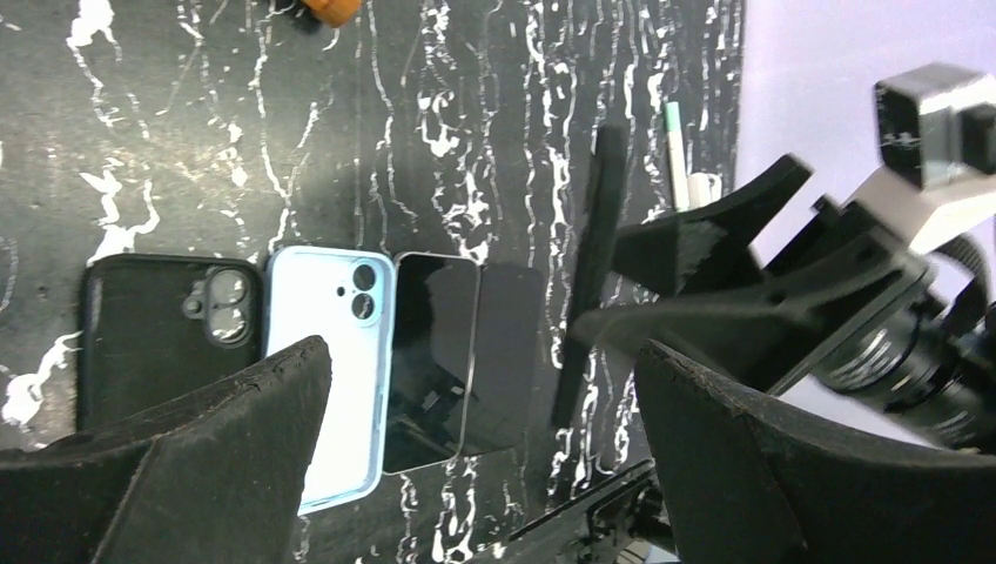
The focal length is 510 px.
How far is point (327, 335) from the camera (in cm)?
29.4
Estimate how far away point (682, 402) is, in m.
0.112
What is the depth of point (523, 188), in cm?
40.6
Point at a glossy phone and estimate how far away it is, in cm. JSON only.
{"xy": [437, 279], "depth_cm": 34.3}
